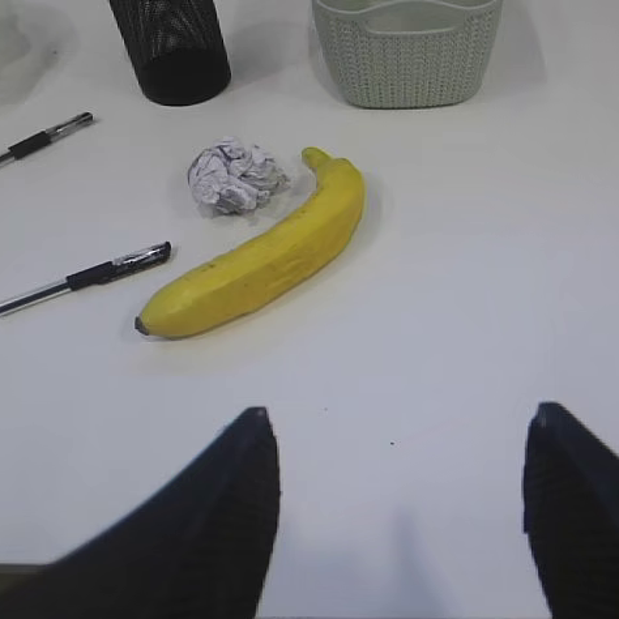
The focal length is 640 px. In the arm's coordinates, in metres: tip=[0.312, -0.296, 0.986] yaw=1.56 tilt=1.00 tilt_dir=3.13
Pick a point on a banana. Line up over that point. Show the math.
Banana: pixel (242, 280)
Where the gripper would land: (392, 594)
Offset right in the image ≈ -0.090 m
Offset up in the image ≈ 0.173 m
Image right, in the arm's axes = (cos(yaw), sin(yaw)) = (cos(1.56), sin(1.56)) = (0.011, 1.000)
Image up, in the arm's axes = (-sin(yaw), cos(yaw)) = (-1.000, 0.011)
Move = offset right * image right + offset up * image up = -0.090 * (0.011, 1.000) + 0.173 * (-1.000, 0.011) = (-0.174, -0.088) m
Goal = tip + move = (0.312, -0.296) + (-0.174, -0.088) = (0.138, -0.384) m
Length of the move = sqrt((-0.174)^2 + (-0.088)^2) = 0.195 m
Already lined up (within 0.02 m)? 0.195 >= 0.02, so no
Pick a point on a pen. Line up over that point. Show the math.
Pen: pixel (123, 267)
Where the gripper would land: (392, 594)
Offset right in the image ≈ -0.178 m
Offset up in the image ≈ 0.205 m
Image right, in the arm's axes = (cos(yaw), sin(yaw)) = (cos(1.56), sin(1.56)) = (0.011, 1.000)
Image up, in the arm's axes = (-sin(yaw), cos(yaw)) = (-1.000, 0.011)
Move = offset right * image right + offset up * image up = -0.178 * (0.011, 1.000) + 0.205 * (-1.000, 0.011) = (-0.207, -0.176) m
Goal = tip + move = (0.312, -0.296) + (-0.207, -0.176) = (0.105, -0.472) m
Length of the move = sqrt((-0.207)^2 + (-0.176)^2) = 0.272 m
Already lined up (within 0.02 m)? 0.272 >= 0.02, so no
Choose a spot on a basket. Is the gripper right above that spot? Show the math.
Basket: pixel (396, 52)
Where the gripper would land: (392, 594)
Offset right in the image ≈ 0.006 m
Offset up in the image ≈ 0.376 m
Image right, in the arm's axes = (cos(yaw), sin(yaw)) = (cos(1.56), sin(1.56)) = (0.011, 1.000)
Image up, in the arm's axes = (-sin(yaw), cos(yaw)) = (-1.000, 0.011)
Move = offset right * image right + offset up * image up = 0.006 * (0.011, 1.000) + 0.376 * (-1.000, 0.011) = (-0.376, 0.010) m
Goal = tip + move = (0.312, -0.296) + (-0.376, 0.010) = (-0.064, -0.286) m
Length of the move = sqrt((-0.376)^2 + 0.010^2) = 0.376 m
Lined up (within 0.02 m)? 0.376 >= 0.02, so no
